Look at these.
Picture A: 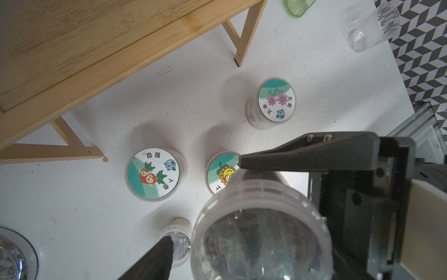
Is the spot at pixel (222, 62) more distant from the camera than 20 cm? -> yes
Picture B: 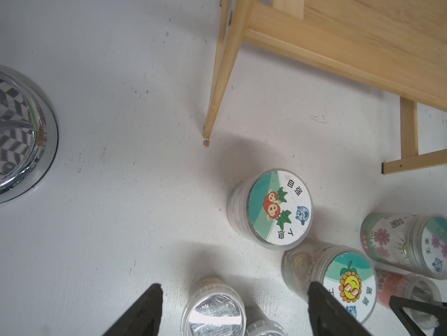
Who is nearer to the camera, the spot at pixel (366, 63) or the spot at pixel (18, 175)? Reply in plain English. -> The spot at pixel (366, 63).
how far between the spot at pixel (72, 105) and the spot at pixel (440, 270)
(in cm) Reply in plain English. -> My estimate is 52.5 cm.
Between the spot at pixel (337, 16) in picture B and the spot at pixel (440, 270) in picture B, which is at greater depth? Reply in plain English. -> The spot at pixel (440, 270) in picture B, I'd say.
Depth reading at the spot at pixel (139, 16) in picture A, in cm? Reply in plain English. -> Roughly 16.3 cm.
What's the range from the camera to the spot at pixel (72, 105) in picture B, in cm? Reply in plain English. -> The camera is 24.8 cm from the spot at pixel (72, 105) in picture B.
